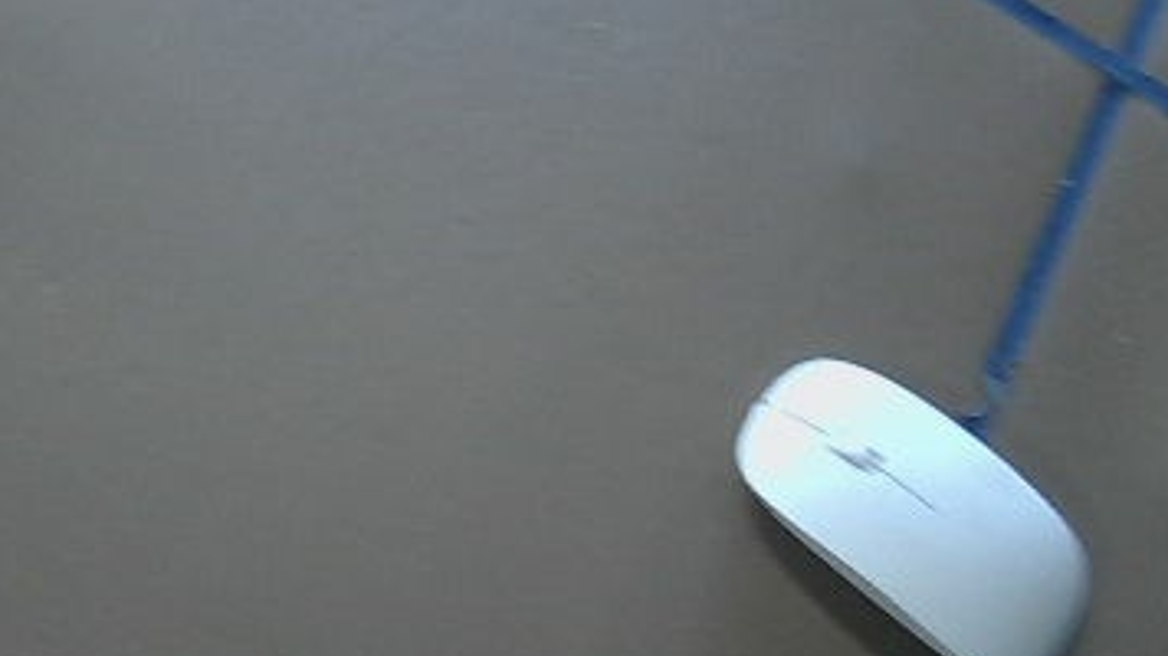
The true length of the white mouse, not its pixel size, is 11.2 cm.
